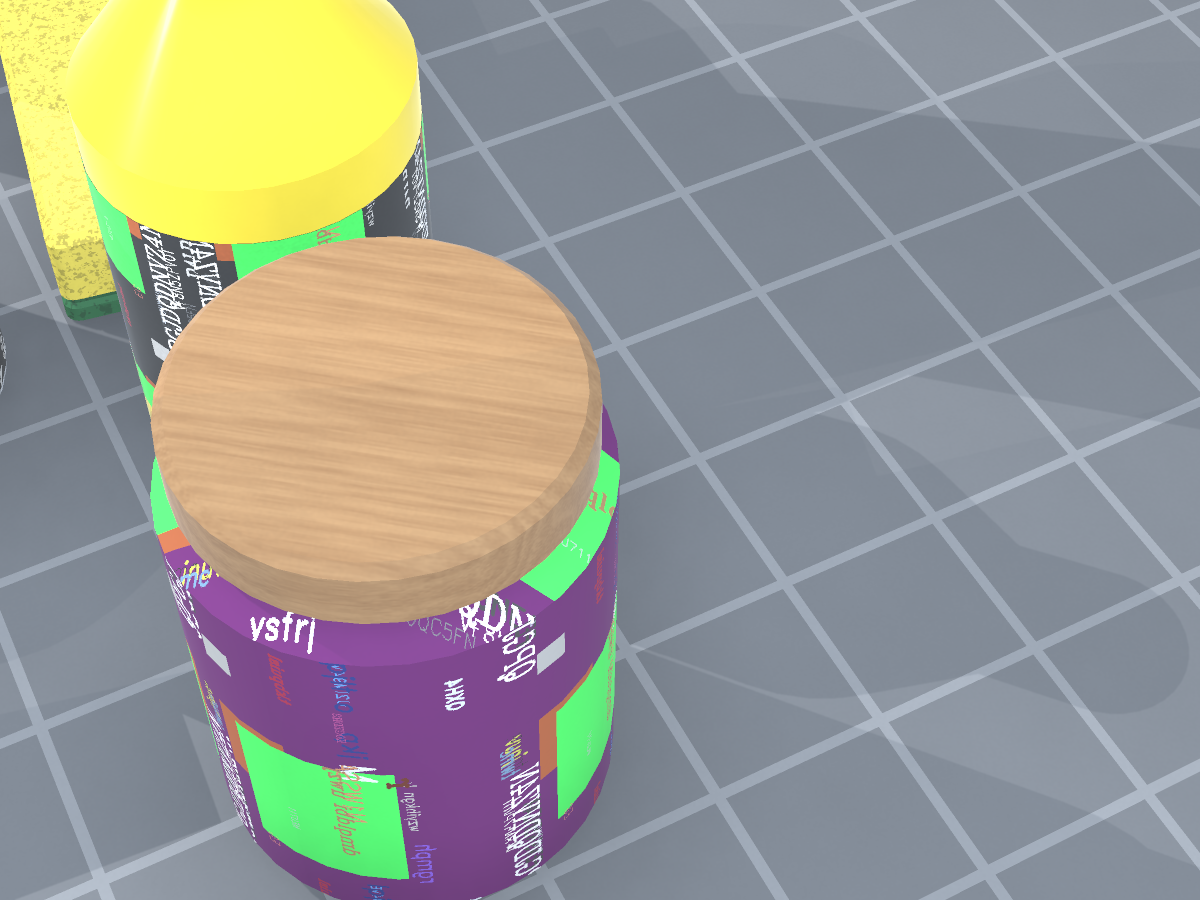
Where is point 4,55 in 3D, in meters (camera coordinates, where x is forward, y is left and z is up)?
(0.483, 0.144, 0.096)

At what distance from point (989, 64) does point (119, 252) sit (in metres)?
0.247

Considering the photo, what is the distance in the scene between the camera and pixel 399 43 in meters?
0.376

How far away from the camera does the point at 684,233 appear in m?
0.483

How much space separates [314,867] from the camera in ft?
1.182

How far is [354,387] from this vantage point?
309 millimetres

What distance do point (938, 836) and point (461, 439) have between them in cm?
14.0

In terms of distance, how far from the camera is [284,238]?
1.207 ft

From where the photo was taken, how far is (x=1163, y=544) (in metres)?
0.426

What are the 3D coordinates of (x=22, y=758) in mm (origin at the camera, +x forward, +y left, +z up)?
(391, 113, -61)

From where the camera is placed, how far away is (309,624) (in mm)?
301

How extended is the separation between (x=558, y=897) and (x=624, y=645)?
0.189 ft

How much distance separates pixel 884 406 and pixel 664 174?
8.9cm

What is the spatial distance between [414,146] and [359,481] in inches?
4.18

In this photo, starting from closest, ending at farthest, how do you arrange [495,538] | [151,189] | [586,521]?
[495,538] → [586,521] → [151,189]

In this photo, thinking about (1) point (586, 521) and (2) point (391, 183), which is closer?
(1) point (586, 521)

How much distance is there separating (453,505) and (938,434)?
0.179 m

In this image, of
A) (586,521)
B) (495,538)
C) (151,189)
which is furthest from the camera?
(151,189)

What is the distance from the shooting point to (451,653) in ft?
0.990

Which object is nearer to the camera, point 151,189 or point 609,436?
point 609,436

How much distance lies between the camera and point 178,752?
15.46 inches

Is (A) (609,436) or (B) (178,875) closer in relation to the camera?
(A) (609,436)

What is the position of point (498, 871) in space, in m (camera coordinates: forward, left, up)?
(0.362, 0.018, -0.077)
